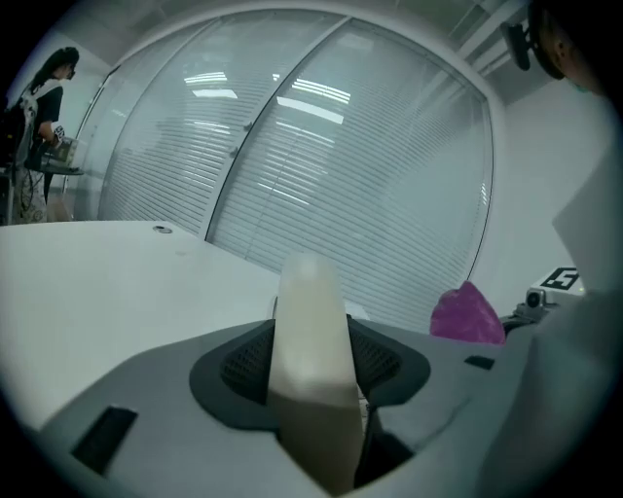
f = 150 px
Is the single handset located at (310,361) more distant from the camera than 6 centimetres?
Yes
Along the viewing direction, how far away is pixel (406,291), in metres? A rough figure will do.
Approx. 0.50 metres
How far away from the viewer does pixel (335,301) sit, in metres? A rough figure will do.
Approx. 0.10 metres
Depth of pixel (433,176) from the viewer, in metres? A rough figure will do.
Approx. 0.45 metres
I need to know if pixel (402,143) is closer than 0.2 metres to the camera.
No
